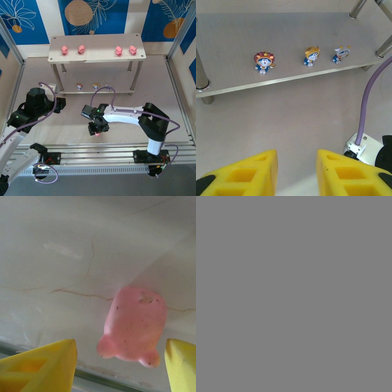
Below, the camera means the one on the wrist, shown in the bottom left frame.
<question>how far from the single pink pig at pixel x=133, y=329 are the gripper tips right now
Tell me briefly.</question>
<answer>It's 0.6 inches.</answer>
